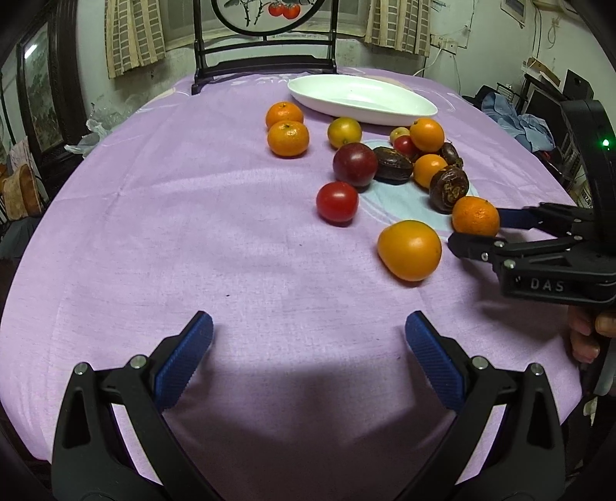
3D distance between the red tomato at (337,199) and the white plate at (364,100) - 33.4cm
the red tomato at (337,199) width - 3.0cm
the smooth orange fruit at (287,138) depth estimate - 21.4cm
farther object (the white plate at (364,100) | the red tomato at (337,199)) - The white plate
